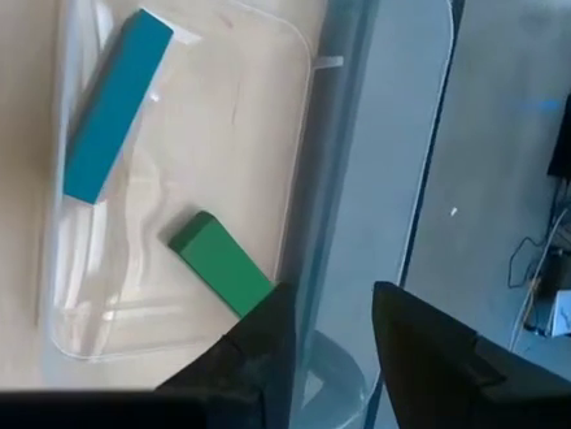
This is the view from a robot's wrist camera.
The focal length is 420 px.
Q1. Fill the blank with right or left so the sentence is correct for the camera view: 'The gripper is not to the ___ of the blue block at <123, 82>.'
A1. left

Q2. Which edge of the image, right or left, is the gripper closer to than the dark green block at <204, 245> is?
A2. right

